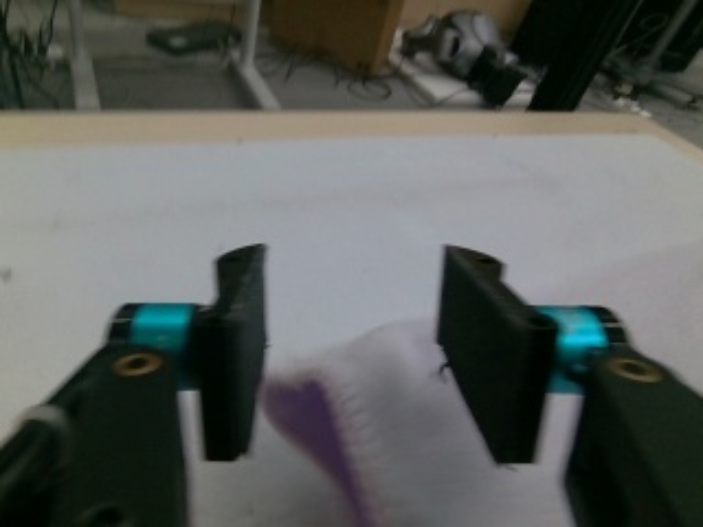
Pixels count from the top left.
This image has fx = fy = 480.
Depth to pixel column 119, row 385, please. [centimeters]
6.0
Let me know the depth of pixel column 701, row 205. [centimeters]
37.2
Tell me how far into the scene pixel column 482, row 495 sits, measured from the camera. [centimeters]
15.8
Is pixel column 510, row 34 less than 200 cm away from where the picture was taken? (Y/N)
N.
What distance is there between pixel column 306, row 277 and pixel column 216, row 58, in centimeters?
202.0
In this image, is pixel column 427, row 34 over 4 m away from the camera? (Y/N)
N.
